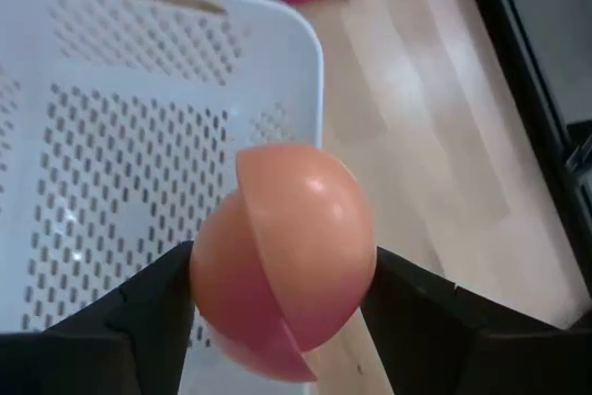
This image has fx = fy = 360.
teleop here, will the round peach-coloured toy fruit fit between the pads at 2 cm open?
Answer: No.
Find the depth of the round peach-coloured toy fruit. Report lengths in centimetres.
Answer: 7.6 cm.
